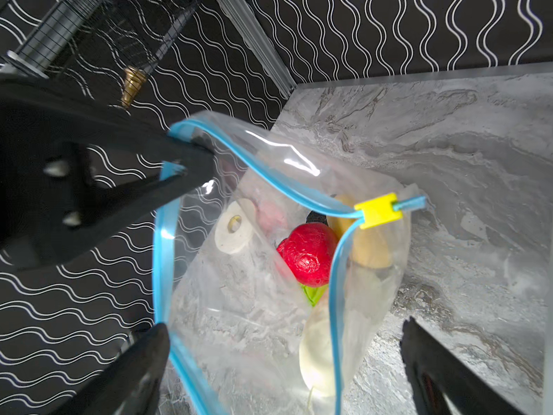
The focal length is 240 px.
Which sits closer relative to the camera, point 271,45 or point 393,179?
point 393,179

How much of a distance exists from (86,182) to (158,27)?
1.627 feet

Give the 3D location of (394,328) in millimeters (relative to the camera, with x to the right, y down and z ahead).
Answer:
(141, 135, 278)

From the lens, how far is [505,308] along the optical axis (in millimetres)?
229

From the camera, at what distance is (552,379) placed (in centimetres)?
13.4

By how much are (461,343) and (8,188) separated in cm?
35.4

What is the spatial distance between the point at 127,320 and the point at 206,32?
65.0 cm

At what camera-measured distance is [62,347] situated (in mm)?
506

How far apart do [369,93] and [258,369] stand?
50.2 centimetres

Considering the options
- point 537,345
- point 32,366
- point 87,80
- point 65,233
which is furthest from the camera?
point 32,366

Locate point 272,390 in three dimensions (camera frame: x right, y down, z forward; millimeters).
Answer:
(-4, 238, 332)

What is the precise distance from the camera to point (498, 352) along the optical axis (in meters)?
0.220

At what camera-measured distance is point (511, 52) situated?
33.1 cm

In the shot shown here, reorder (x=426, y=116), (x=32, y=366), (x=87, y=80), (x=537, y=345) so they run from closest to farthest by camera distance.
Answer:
(x=537, y=345) → (x=426, y=116) → (x=87, y=80) → (x=32, y=366)

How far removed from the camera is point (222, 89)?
22.72 inches

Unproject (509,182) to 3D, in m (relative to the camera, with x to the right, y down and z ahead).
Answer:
(0.277, -0.028, 0.267)

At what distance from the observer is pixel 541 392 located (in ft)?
0.641

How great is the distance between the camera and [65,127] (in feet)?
0.300

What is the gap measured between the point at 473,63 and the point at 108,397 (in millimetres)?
551

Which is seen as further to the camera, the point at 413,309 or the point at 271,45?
the point at 271,45

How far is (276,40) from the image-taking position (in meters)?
0.577

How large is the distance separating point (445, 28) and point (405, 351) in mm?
466

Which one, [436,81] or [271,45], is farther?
[271,45]
